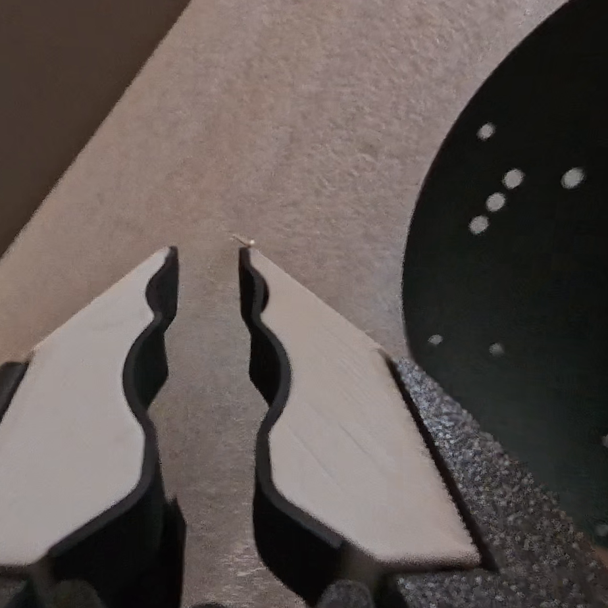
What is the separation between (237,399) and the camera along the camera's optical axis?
0.157 m

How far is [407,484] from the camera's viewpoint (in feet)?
0.249

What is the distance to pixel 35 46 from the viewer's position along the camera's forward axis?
0.564 feet

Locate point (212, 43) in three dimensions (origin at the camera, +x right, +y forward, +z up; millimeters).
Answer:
(-35, 184, 93)

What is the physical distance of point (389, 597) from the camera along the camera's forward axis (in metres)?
0.065

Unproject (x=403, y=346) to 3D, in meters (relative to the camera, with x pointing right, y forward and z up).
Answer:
(0.028, 0.171, -0.013)

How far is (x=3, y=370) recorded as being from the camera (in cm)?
8.4

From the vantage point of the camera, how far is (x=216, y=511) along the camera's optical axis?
0.149 metres

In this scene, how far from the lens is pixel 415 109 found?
0.193m

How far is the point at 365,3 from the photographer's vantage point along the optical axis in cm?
20.0

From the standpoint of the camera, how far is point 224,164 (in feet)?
0.572
